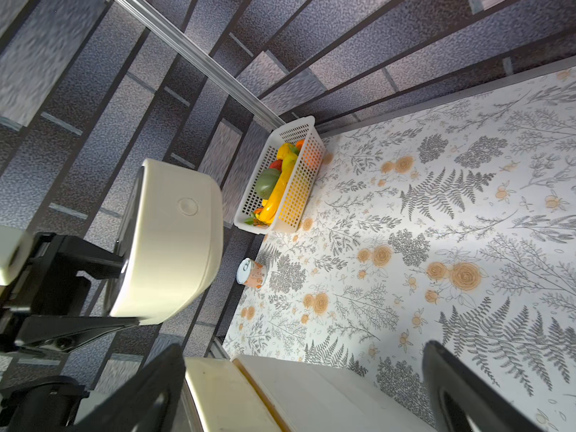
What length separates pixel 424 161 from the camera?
1.563 ft

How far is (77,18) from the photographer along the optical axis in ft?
1.931

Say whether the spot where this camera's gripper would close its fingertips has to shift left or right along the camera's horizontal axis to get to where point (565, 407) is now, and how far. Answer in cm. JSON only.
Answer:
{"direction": "right", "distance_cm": 28.8}

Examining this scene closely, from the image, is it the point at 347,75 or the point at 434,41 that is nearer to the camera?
the point at 434,41

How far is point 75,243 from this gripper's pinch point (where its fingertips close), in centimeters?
26.8

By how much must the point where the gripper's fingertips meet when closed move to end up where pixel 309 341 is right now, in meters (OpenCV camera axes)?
(0.043, 0.204, 0.429)

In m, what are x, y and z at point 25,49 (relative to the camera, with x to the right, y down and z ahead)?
(-0.555, -0.329, 0.547)

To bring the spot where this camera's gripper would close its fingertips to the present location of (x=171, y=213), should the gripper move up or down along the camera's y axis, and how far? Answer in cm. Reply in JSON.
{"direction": "up", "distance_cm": 5.3}

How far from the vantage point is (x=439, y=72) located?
19.53 inches

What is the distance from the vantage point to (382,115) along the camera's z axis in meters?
0.648

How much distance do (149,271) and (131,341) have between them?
66.6cm

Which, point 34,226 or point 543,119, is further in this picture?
point 34,226

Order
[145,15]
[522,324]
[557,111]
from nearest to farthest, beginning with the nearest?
[522,324]
[557,111]
[145,15]

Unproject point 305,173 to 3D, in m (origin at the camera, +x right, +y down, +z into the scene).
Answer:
(0.055, -0.115, 0.704)

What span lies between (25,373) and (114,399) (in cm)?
80.5

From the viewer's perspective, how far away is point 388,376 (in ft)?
1.240

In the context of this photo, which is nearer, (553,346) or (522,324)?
(553,346)

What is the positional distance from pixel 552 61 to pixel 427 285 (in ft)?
1.408

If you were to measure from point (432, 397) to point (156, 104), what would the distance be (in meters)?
0.814

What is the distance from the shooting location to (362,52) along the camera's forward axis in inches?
20.89

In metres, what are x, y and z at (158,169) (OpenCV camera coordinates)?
(-0.110, -0.037, 0.214)

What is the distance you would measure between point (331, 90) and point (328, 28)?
16.0cm

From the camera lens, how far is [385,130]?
0.595 meters

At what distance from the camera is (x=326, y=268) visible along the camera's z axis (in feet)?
1.871

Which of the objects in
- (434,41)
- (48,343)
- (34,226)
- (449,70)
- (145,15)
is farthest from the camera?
(145,15)

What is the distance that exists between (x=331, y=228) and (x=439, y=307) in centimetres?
29.2

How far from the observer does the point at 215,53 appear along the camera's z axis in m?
0.710
